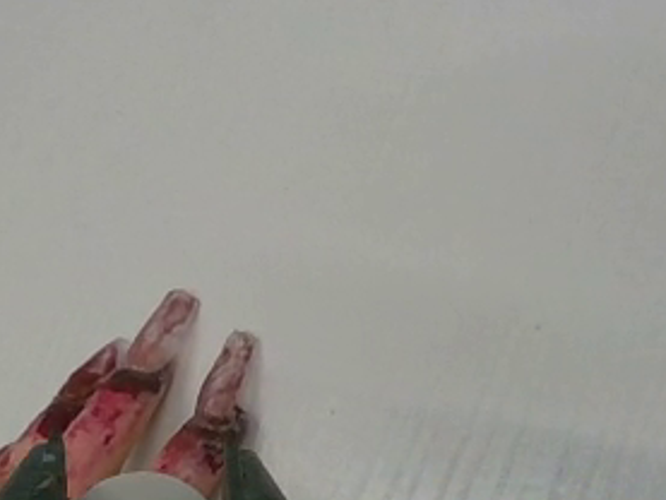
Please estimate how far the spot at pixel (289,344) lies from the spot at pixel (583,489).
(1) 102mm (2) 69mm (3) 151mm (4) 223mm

(2) 69mm

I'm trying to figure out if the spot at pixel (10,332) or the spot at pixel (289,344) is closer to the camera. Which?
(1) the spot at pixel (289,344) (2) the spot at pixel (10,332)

(1) the spot at pixel (289,344)

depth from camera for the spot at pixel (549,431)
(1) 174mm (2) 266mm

(1) 174mm

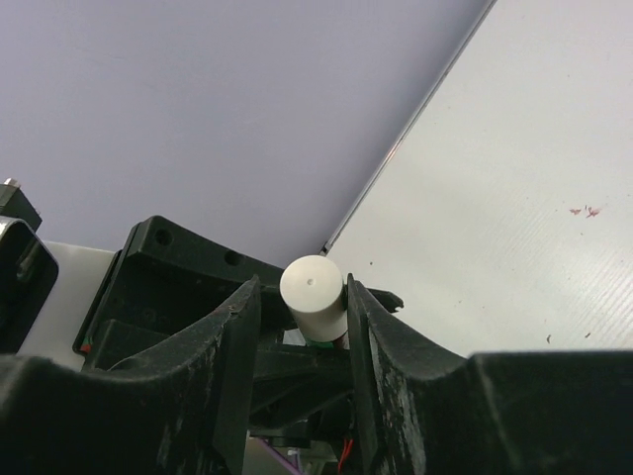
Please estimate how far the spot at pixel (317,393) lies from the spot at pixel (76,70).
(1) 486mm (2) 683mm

(1) 486mm

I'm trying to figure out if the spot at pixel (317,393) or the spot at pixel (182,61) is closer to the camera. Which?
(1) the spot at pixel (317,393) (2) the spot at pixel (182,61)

(1) the spot at pixel (317,393)

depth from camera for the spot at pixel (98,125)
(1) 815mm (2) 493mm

(2) 493mm

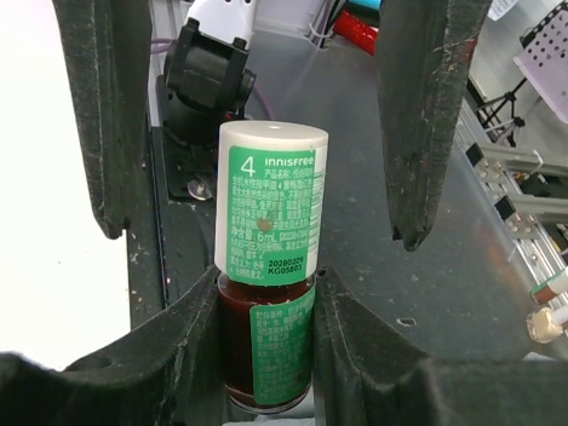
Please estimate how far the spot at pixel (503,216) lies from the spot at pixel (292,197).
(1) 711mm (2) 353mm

(1) 711mm

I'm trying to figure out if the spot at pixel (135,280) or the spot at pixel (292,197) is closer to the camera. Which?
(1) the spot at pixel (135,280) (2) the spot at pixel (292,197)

(2) the spot at pixel (292,197)

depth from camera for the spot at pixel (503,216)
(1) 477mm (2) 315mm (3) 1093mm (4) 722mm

(4) 722mm

